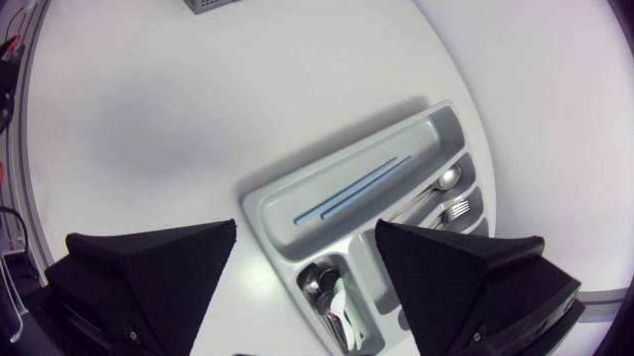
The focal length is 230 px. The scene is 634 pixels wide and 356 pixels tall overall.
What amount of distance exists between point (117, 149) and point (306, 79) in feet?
0.831

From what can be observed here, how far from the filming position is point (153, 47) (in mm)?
201

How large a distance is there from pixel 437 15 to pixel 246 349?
795 millimetres

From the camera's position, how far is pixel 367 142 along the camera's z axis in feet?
0.814

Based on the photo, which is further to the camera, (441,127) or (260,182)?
(441,127)

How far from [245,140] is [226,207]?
7.7 centimetres

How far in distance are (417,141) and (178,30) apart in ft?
1.316

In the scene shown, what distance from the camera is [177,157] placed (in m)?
0.211

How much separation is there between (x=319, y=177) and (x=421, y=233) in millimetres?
207

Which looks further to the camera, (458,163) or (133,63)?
(458,163)

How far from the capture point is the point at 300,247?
9.64 inches

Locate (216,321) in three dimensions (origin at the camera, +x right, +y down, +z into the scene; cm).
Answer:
(-11.2, 16.7, 20.5)

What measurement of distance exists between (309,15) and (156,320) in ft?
1.307

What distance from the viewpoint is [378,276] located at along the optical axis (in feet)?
0.917

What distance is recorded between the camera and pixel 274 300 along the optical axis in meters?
0.235

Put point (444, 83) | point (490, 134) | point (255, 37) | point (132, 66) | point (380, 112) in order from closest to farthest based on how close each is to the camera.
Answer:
point (132, 66) → point (255, 37) → point (380, 112) → point (444, 83) → point (490, 134)

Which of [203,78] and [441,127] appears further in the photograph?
[441,127]

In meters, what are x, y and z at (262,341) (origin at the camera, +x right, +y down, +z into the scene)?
(-0.064, 0.203, 0.222)

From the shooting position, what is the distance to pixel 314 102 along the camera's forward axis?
28.3 centimetres

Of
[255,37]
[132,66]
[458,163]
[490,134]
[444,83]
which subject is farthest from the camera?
[490,134]

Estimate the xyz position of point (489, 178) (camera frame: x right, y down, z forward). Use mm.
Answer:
(443, 7, 463)

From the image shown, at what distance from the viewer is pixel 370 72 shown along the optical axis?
12.93 inches

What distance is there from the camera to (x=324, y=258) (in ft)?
0.842
